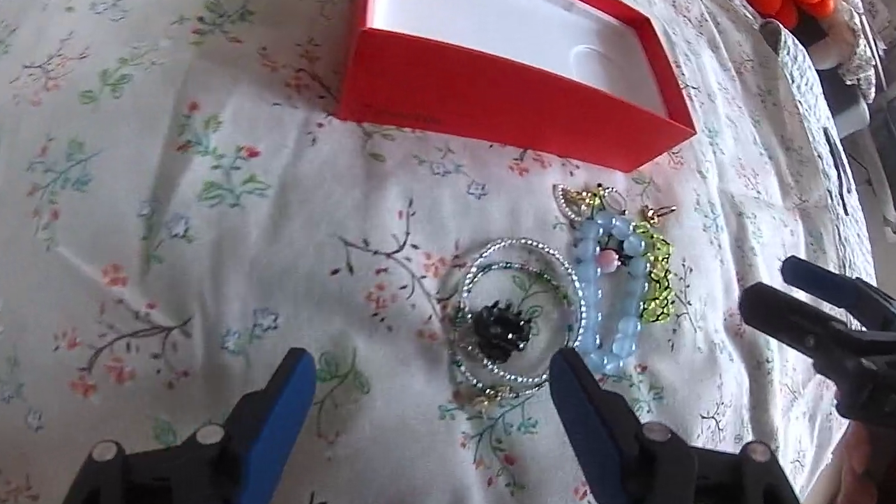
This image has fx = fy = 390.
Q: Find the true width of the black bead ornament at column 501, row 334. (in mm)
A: 23 mm.
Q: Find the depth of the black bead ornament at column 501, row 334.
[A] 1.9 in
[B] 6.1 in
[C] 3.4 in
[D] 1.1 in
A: B
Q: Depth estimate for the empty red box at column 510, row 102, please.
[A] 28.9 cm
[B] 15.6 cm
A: B
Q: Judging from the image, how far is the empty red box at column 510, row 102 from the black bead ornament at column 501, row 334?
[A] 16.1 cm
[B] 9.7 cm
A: B
